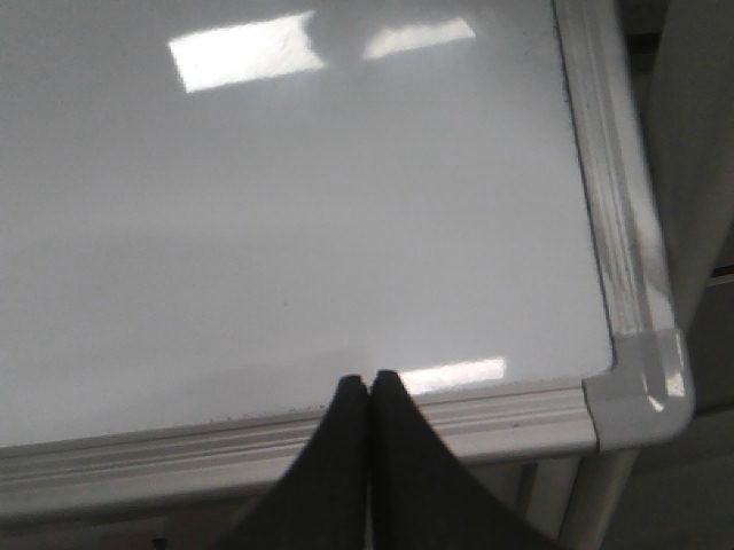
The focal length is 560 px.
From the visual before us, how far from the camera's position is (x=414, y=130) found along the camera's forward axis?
17.9cm

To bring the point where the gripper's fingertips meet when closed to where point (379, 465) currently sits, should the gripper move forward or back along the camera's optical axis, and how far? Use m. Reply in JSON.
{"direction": "back", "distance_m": 0.028}

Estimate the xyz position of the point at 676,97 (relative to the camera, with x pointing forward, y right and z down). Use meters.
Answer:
(0.165, 0.089, -0.048)

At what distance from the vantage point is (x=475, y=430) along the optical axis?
162mm

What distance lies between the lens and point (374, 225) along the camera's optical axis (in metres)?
0.18

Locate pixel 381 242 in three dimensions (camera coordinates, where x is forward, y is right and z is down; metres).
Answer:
(0.175, 0.003, -0.006)

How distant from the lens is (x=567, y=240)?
174 millimetres

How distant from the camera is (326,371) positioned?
169 millimetres

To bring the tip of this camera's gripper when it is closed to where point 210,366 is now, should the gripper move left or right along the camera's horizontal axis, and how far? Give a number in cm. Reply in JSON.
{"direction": "left", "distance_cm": 4.9}

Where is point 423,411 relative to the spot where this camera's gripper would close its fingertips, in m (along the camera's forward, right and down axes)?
(0.047, 0.015, 0.012)

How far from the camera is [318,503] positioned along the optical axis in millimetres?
70

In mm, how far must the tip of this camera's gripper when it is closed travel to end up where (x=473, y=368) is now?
58

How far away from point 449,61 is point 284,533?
157 millimetres

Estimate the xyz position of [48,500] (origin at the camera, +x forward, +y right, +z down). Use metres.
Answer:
(0.161, -0.092, 0.068)

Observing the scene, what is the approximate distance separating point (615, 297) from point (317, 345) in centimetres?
9.1

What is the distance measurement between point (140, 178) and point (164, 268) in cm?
3.0

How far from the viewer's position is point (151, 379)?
0.552 feet

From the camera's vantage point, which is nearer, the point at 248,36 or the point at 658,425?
the point at 658,425

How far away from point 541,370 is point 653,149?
0.257ft

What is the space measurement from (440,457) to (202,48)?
15.3 centimetres

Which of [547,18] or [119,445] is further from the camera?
[547,18]

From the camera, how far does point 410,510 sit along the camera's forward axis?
2.69 inches

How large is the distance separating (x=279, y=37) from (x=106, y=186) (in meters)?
0.07

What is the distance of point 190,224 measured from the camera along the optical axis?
175 mm

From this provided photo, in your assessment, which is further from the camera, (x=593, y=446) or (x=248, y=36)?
(x=248, y=36)
